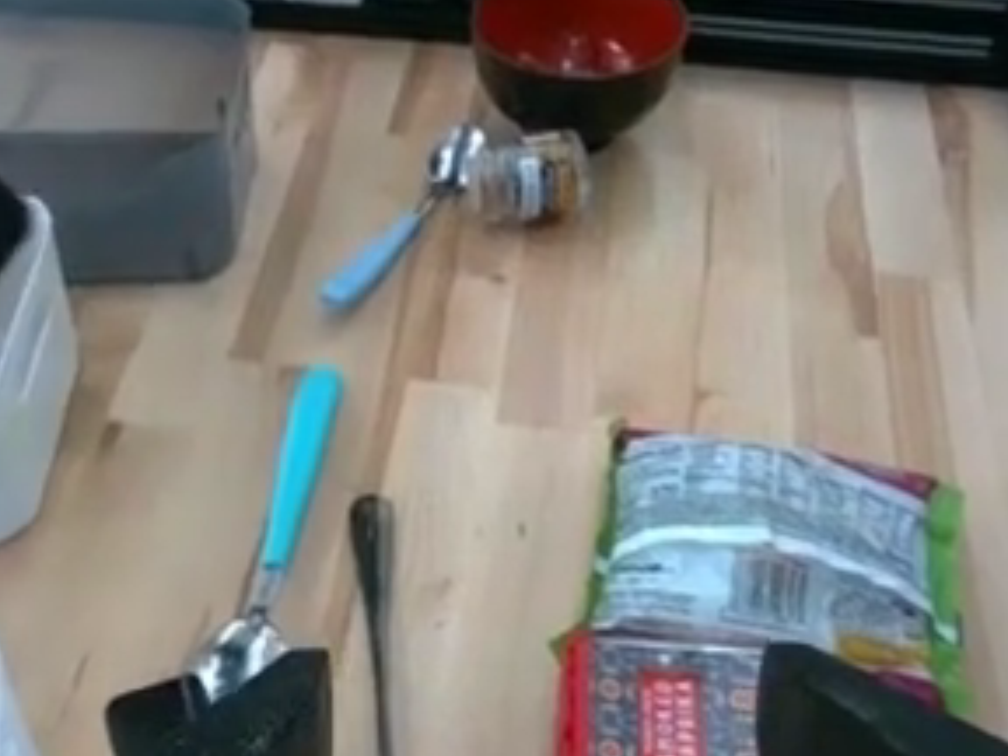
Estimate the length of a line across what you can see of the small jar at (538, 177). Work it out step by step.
Actual size ≈ 6.3 cm
Edges: (465, 185), (587, 173)
Size in the image = √((587 - 465)² + (185 - 173)²) = 123 px
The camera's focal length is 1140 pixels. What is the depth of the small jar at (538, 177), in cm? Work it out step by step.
Distance from the camera = focal length × actual size / size in the image = 1140 × 6.3 / 123 = 58.4 cm
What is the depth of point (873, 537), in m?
0.440
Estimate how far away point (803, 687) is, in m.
0.094
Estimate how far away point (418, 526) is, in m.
0.482
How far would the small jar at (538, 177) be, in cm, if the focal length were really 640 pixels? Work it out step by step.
Distance from the camera = focal length × actual size / size in the image = 640 × 6.3 / 123 = 32.8 cm
